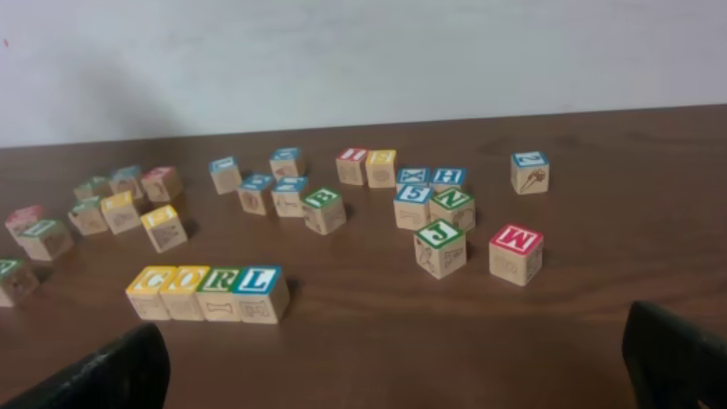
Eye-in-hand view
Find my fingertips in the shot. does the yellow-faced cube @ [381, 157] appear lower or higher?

higher

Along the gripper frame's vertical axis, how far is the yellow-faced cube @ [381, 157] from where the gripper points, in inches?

3.9 in down

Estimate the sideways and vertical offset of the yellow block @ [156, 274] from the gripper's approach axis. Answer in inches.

7.2 in to the left, then 5.5 in down

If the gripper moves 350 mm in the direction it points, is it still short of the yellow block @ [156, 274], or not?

no

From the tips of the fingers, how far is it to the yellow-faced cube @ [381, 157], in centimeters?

39.0 cm

